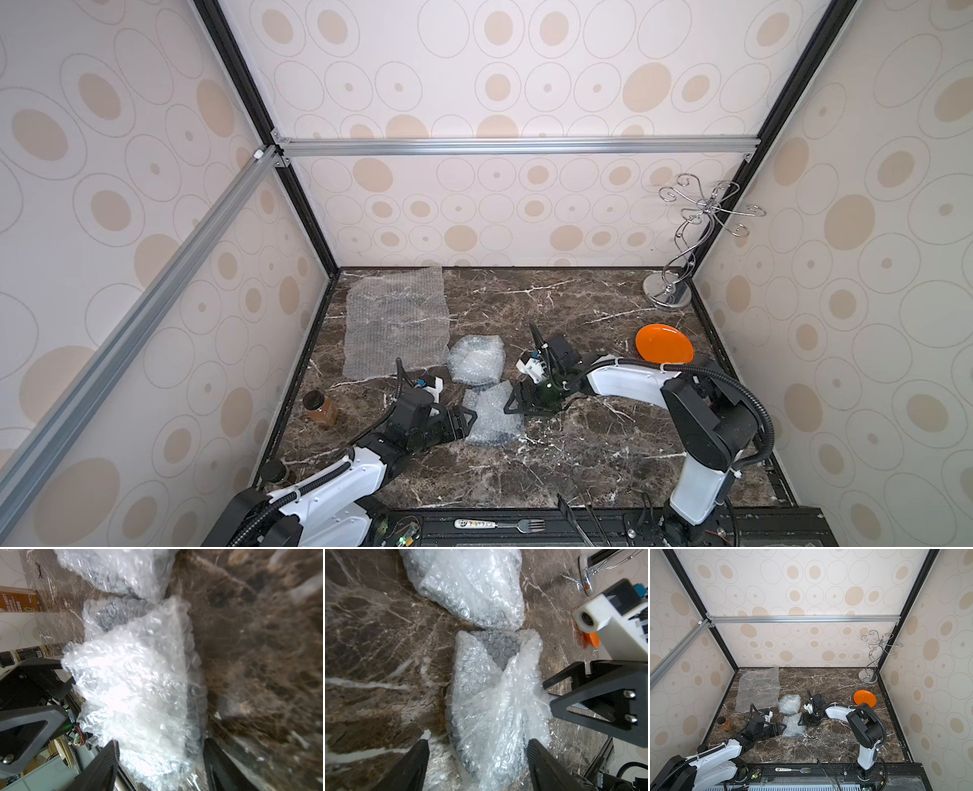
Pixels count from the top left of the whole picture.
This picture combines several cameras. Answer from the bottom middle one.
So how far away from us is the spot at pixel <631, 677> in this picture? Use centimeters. approx. 12.4 centimeters
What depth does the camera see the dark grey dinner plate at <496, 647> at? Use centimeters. approx. 13.1 centimeters
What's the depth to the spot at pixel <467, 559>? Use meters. approx. 0.107 meters
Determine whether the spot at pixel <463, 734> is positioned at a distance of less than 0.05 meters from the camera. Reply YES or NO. NO
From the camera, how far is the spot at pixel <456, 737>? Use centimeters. approx. 10.1 centimeters
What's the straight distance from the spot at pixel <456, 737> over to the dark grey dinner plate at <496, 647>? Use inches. approx. 3.2 inches
